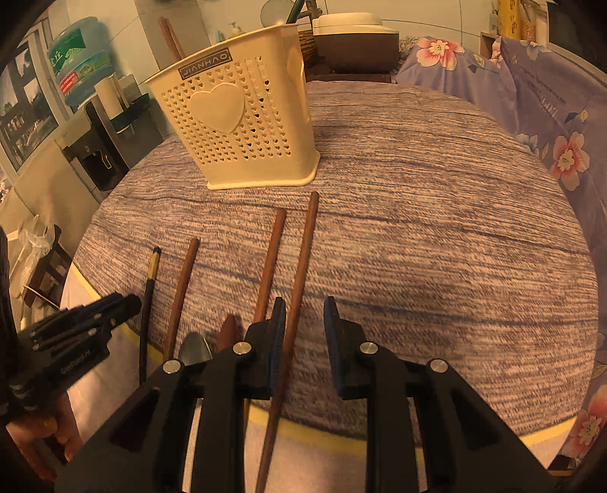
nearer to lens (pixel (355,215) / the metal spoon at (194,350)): the metal spoon at (194,350)
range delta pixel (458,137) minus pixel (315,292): 78 millimetres
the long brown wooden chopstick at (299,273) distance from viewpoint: 169 millimetres
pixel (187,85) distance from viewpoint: 148 millimetres
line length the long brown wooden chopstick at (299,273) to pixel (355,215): 69 millimetres
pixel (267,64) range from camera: 130 millimetres
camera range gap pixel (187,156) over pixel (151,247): 121 millimetres
